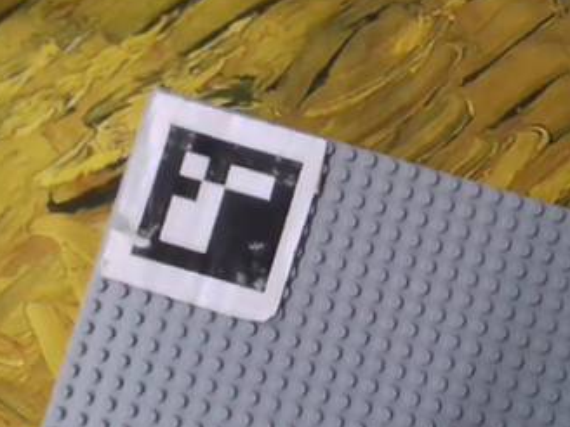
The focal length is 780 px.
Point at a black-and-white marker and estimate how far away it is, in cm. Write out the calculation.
Position in the image: (223, 174)
Endpoints: (184, 299), (240, 115)
Apparent span = √((240 - 184)² + (299 - 115)²) = 192 px
Physical span ≈ 7.0 cm
Distance from the camera = focal length × physical span / apparent span = 780 × 7.0 / 192 = 28.4 cm
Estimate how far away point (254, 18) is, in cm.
28.8
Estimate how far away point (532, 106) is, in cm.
28.9
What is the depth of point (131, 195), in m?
0.284
